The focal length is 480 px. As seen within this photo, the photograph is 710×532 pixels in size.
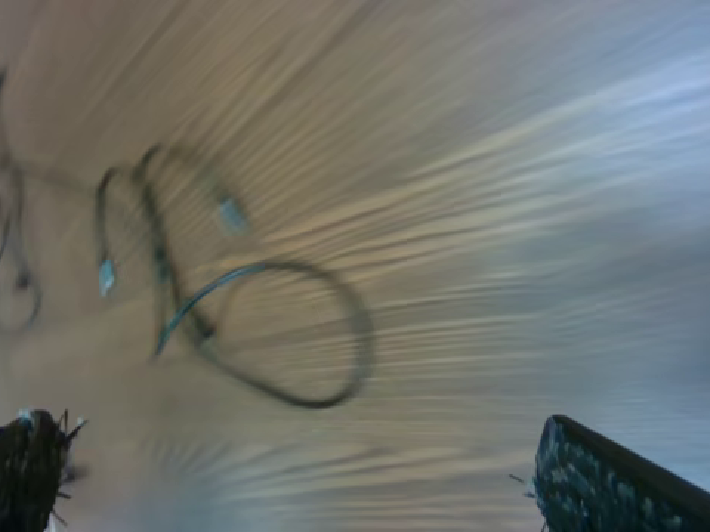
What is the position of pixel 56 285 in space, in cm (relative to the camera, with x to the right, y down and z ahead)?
(-41.9, 2.8, 63.5)

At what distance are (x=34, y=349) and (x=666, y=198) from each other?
860mm

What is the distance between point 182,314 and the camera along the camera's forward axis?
0.45 meters

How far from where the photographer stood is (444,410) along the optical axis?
29.5 cm

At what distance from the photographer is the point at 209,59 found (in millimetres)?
370

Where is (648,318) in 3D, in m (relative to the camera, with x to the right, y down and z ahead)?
(0.129, 0.023, 0.225)

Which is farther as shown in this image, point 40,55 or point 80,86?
point 40,55

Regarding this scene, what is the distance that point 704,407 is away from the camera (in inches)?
8.59

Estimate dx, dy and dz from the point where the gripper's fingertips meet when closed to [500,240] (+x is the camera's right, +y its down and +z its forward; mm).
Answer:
(85, -48, 163)

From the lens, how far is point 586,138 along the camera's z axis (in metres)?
0.23

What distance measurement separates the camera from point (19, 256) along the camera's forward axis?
0.71 meters

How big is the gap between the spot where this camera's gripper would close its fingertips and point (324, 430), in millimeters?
280

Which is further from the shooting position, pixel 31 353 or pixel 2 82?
pixel 31 353

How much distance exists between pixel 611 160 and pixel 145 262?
418mm

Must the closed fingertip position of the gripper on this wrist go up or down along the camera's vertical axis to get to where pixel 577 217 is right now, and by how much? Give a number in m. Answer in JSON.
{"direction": "up", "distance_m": 0.057}

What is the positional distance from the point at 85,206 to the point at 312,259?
36.4 centimetres

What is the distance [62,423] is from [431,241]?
709mm

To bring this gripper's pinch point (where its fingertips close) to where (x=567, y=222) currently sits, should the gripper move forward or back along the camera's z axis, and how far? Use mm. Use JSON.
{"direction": "forward", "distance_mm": 143}

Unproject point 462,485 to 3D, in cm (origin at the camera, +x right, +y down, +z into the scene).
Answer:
(6.4, 13.2, 29.6)

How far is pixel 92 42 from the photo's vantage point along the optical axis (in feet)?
1.56

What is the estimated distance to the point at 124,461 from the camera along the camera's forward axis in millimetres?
589

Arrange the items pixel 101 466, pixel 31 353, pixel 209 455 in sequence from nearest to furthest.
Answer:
pixel 209 455
pixel 101 466
pixel 31 353

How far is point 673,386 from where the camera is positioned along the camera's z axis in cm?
22.3

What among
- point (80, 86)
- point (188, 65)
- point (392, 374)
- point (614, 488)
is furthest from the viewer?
point (80, 86)

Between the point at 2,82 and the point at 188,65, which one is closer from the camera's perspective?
the point at 188,65

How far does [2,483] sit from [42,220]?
2.262 ft

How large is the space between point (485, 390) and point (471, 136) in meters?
0.14
